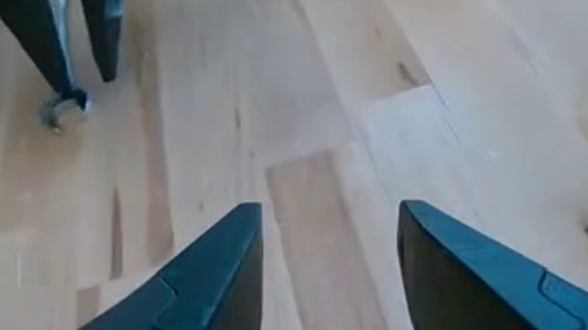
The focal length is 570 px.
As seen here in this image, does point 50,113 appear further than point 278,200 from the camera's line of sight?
Yes

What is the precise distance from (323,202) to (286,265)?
0.104 ft

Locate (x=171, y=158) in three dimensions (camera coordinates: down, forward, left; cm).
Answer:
(-0.3, 26.9, 5.8)

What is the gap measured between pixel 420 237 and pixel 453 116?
0.567 ft

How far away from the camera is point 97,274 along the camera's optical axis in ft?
0.781

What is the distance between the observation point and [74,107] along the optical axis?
0.304 metres

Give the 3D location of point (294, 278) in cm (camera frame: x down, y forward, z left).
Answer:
(4.3, 22.1, 0.0)

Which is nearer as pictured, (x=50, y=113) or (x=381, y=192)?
(x=381, y=192)

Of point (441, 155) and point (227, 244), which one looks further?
point (441, 155)

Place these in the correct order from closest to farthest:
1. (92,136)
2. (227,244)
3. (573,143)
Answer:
(227,244), (573,143), (92,136)

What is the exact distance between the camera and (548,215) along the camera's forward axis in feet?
0.715

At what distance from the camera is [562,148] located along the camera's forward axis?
0.770 ft

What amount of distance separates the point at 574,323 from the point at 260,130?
0.214 meters

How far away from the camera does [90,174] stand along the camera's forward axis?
0.273 meters

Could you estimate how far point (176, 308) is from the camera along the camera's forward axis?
6.6 cm

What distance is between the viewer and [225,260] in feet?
0.261

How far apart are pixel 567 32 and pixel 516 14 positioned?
0.086 feet

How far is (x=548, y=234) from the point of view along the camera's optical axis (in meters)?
0.214

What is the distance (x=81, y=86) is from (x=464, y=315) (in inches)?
11.10

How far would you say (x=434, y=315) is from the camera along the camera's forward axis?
0.089 m

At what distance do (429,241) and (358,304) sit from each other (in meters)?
0.128

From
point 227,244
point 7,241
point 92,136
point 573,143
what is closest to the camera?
point 227,244

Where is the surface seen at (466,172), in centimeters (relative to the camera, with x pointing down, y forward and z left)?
(0.3, 23.5, -7.0)
